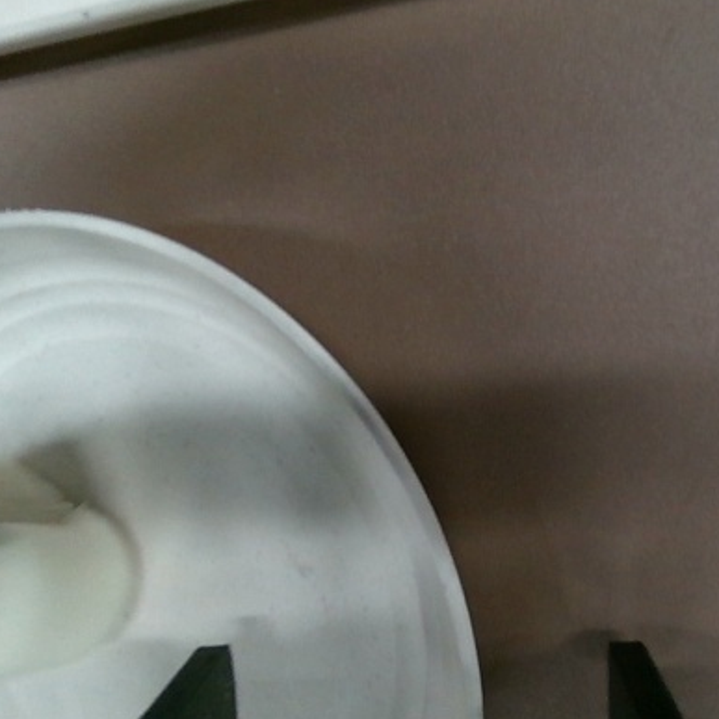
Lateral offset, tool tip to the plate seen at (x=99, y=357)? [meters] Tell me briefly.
Maybe 0.079 m left.
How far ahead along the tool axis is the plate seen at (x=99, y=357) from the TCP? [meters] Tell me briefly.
0.018 m along the approach axis.
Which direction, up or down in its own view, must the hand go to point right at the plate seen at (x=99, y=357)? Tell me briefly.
Up.
